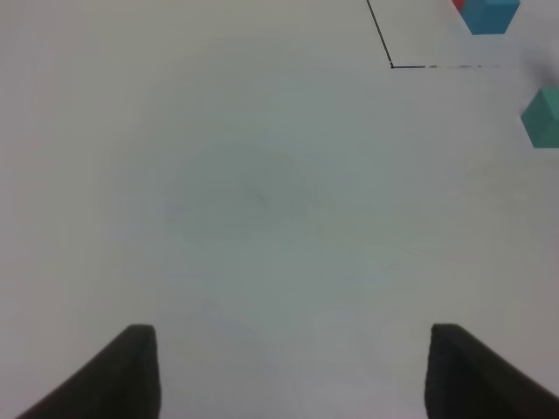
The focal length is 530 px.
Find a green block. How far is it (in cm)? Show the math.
Pixel: (542, 115)
Opposite edges: (539, 89), (539, 147)
Size in pixels = 147 - 89 = 58 px
True size: about 5.3 cm
Depth = focal length * true size / size in pixels = 530 * 5.3 / 58 = 48.4 cm
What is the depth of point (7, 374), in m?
0.332
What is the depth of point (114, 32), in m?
0.528
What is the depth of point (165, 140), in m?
0.456
